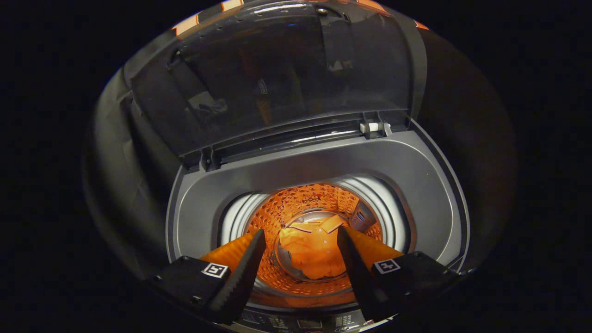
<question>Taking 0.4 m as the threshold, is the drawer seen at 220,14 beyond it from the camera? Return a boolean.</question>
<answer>no drawer in view</answer>
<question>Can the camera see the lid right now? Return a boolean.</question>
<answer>true</answer>
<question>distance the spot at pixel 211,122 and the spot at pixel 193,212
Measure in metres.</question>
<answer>roughly 0.145 m</answer>
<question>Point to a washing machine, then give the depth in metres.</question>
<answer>319,162, 0.193 m</answer>
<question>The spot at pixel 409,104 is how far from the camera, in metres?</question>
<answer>roughly 0.150 m</answer>
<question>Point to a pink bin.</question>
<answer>no pink bin in this image</answer>
